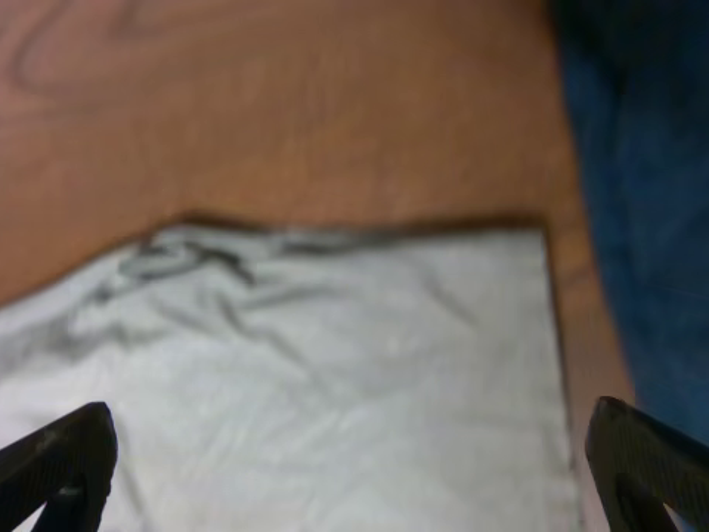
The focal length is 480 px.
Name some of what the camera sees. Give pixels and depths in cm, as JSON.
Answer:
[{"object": "shorts", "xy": [322, 370], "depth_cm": 30.1}]

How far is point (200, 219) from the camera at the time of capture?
0.321 m

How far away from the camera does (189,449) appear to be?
33.6 centimetres

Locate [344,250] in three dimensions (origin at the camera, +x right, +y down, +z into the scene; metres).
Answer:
(-0.006, -0.009, 0.291)

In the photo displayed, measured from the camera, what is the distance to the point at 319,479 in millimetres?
308

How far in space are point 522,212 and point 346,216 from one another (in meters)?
0.100

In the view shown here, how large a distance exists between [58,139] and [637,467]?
40.5 centimetres

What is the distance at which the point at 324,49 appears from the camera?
28.6cm

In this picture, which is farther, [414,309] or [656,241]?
[414,309]

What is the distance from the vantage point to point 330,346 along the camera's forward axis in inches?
11.74

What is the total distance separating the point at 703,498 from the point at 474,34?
252 millimetres

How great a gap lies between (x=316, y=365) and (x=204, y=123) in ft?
0.573

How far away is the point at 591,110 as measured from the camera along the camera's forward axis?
0.774 feet

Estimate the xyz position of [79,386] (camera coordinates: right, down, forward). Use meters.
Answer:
(-0.212, 0.093, 0.363)

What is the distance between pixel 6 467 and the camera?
2.73 inches

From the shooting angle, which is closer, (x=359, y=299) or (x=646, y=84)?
(x=646, y=84)

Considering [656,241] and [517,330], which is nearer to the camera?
[656,241]

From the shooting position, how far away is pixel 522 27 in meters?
0.252
